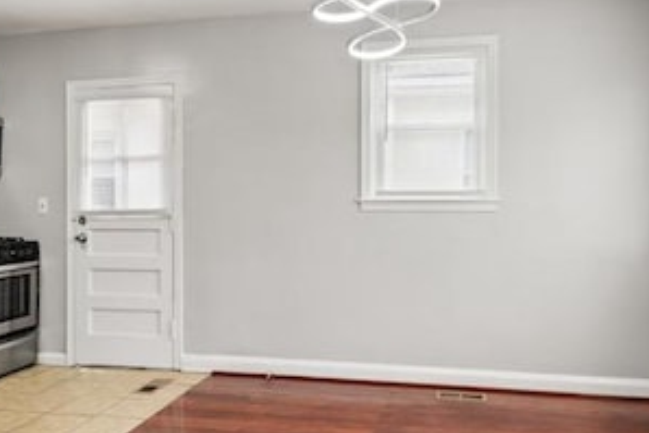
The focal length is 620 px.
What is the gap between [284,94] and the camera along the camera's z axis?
14.7 ft

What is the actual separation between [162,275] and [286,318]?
1025 mm

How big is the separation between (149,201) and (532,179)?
281 cm

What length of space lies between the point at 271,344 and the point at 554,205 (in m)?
2.21

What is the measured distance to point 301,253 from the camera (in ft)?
14.8

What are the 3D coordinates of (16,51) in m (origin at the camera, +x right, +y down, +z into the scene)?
(-2.45, -1.32, 4.92)

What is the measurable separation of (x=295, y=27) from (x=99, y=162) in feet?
6.06

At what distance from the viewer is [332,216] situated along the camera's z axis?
4442 millimetres

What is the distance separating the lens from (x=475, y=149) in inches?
167

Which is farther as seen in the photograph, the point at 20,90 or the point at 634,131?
the point at 20,90

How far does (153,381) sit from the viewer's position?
4422mm

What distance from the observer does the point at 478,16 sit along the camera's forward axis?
4209mm

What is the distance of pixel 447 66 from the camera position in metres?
4.28

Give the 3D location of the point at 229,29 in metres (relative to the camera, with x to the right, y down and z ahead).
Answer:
(-0.70, -1.39, 4.58)

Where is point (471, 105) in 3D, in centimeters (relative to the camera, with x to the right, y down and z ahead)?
(101, -76, 426)

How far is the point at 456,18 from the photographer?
424 centimetres

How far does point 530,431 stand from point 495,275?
1112mm

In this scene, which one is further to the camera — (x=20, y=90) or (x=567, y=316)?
(x=20, y=90)

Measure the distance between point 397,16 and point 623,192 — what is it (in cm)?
191

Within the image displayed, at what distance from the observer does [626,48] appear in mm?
4025
